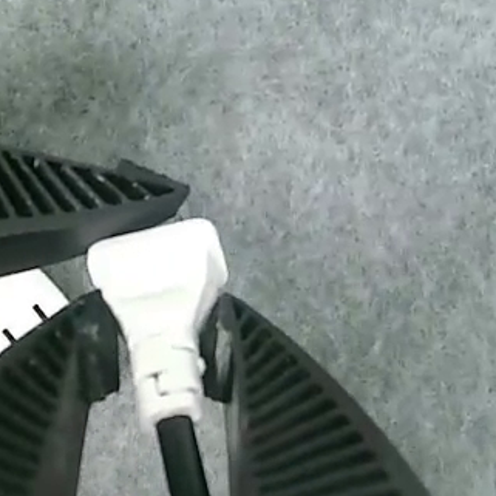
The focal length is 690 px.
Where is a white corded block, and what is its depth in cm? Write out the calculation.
Position in the image: (161, 277)
Endpoints: (148, 231), (196, 421)
Size in pixels = sqrt((196 - 148)**2 + (421 - 231)**2) = 196 px
True size ~ 3.3 cm
Depth = focal length * true size / size in pixels = 690 * 3.3 / 196 = 11.6 cm
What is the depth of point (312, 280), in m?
0.269
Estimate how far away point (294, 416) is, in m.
0.095
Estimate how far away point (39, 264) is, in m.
0.117
